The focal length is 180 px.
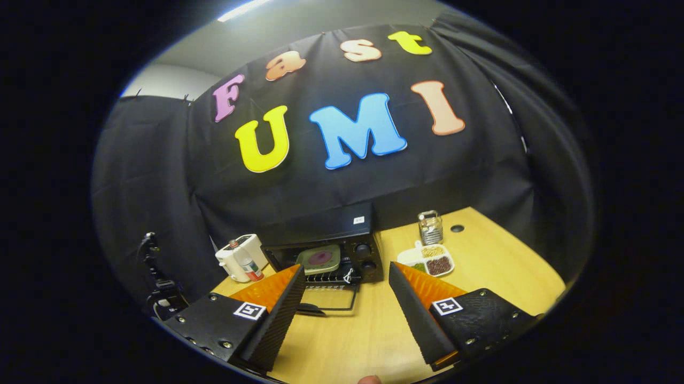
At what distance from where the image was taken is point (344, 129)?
0.661 m

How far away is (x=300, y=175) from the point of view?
756 mm

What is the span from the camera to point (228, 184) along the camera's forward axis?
0.839 metres

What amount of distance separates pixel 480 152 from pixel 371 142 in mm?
520

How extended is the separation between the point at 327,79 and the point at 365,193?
2.047ft

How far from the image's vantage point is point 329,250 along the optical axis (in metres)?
0.525

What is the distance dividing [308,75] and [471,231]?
1.041 m

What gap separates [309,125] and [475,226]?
836 mm

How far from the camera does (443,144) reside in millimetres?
608

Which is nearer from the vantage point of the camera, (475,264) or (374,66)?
(475,264)

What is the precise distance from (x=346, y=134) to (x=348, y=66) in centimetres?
40.3

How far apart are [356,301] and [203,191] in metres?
1.141

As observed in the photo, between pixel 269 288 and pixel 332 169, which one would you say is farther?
pixel 332 169

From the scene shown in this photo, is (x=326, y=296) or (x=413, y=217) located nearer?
(x=326, y=296)

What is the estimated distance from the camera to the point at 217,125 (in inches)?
30.90

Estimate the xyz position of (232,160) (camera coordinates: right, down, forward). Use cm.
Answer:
(-63.0, -22.2, 80.8)

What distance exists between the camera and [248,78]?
2.223 ft

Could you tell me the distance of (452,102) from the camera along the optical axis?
0.547m

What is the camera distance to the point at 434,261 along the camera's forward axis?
42.2cm

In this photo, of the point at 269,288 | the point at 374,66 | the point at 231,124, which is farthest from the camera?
the point at 231,124

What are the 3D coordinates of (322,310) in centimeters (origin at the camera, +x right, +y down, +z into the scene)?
(-5.1, 31.2, 32.3)

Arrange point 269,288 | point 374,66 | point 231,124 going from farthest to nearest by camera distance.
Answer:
point 231,124 > point 374,66 > point 269,288

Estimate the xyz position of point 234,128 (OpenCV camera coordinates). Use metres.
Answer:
(-0.615, -0.431, 0.761)
